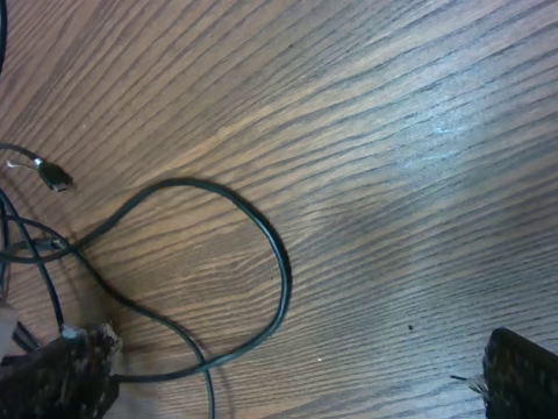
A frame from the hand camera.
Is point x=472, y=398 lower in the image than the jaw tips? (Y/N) Y.
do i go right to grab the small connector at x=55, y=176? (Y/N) N.
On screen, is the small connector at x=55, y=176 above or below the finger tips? Above.
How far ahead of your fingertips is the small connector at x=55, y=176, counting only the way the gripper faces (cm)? 19 cm.
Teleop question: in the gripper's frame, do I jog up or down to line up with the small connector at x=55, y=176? Down.
